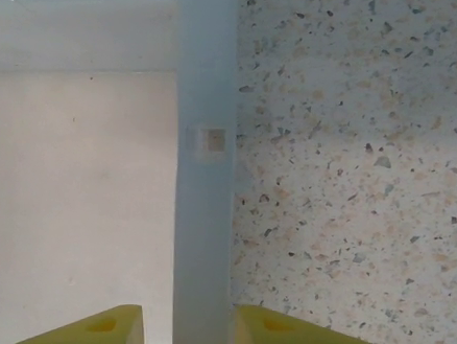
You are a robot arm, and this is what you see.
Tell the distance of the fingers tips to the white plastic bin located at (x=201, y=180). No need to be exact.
4 cm
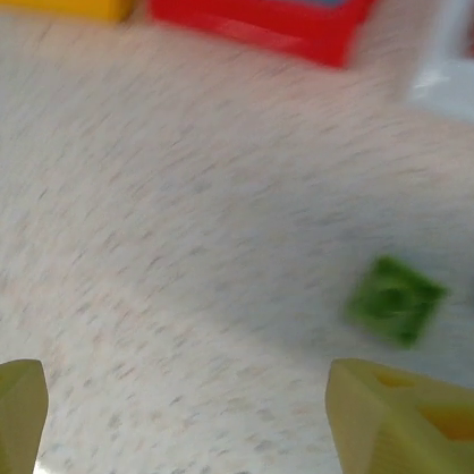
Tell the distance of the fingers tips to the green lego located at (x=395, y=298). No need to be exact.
14 cm
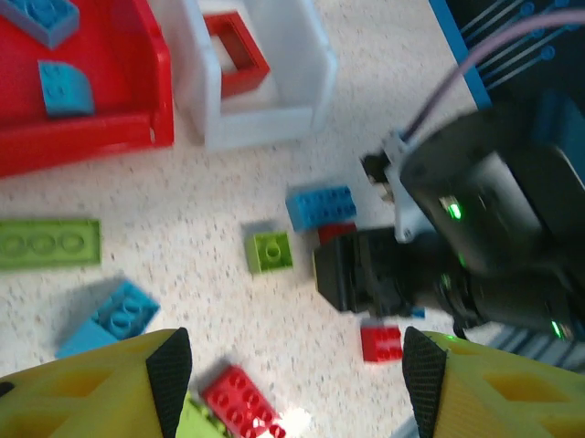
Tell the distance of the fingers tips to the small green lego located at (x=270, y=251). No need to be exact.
20 cm
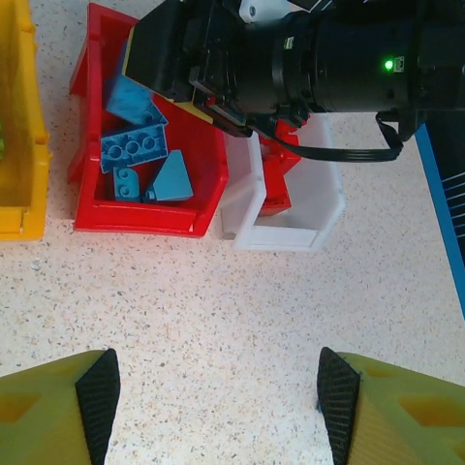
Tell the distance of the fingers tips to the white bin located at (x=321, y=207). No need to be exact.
36 cm
